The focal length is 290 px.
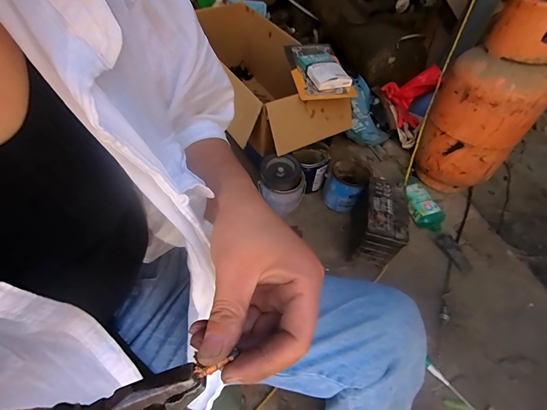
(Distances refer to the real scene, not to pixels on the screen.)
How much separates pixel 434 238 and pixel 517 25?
0.716 metres

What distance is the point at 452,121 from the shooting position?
1.033 meters

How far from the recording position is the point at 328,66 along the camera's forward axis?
1059 millimetres

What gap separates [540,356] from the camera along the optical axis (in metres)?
0.805

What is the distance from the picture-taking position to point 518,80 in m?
0.860

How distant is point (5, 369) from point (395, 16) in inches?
67.02

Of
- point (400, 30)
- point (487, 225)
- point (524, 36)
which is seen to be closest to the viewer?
point (524, 36)

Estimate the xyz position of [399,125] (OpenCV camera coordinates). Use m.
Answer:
(0.566, -0.358, 1.312)

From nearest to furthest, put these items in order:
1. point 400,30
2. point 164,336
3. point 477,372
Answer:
point 164,336, point 477,372, point 400,30

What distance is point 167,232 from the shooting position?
1.267 ft

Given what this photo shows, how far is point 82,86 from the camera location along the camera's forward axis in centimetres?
14.7

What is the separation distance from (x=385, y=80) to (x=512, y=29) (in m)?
0.543

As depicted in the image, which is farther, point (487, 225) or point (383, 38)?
point (383, 38)

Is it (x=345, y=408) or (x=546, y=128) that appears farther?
(x=546, y=128)

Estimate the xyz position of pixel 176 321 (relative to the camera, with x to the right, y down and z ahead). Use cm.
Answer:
(-13.9, 16.7, 41.7)

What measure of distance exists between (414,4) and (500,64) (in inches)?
25.14

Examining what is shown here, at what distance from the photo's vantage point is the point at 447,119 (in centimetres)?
105.0

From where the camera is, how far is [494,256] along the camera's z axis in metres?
1.079

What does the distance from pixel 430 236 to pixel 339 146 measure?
0.576m

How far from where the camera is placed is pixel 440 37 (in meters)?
1.478

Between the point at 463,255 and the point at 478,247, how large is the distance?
0.101 m

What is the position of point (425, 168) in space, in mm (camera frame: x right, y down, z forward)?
(616, -149, 1185)

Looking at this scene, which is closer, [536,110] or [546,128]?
[536,110]
